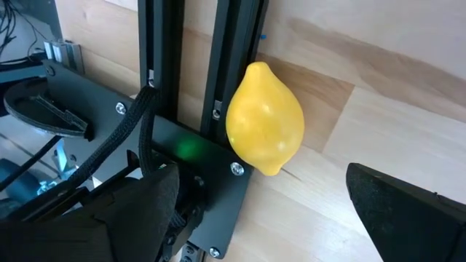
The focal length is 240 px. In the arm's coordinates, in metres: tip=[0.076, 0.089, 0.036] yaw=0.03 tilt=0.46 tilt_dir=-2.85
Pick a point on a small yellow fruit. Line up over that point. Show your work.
Small yellow fruit: at (264, 113)
Going straight down, the gripper lands at: (272, 150)
Error right in the picture ≈ -0.006 m
Error up in the picture ≈ 0.019 m
Picture right, in the arm's axes = (cos(yaw), sin(yaw)) = (cos(0.03), sin(0.03)) = (1.000, 0.030)
Picture up, in the arm's axes = (-sin(yaw), cos(yaw)) = (-0.030, 1.000)
Move = error right × picture right + error up × picture up = -0.006 × (1.000, 0.030) + 0.019 × (-0.030, 1.000) = (-0.007, 0.019) m
Goal = tip + move = (0.076, 0.089) + (-0.007, 0.019) = (0.069, 0.108) m
Length of the move = √((-0.007)² + 0.019²) = 0.02025 m
Already lined up (within 0.02 m)? 0.02025 ≥ 0.02, so no
